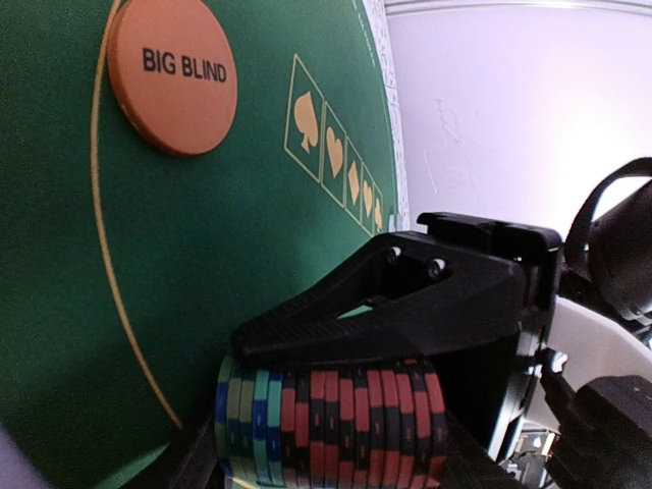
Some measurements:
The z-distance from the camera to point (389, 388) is 7 cm.
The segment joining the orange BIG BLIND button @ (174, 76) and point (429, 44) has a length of 67 cm.
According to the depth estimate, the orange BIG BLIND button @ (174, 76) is 8 cm from the camera.
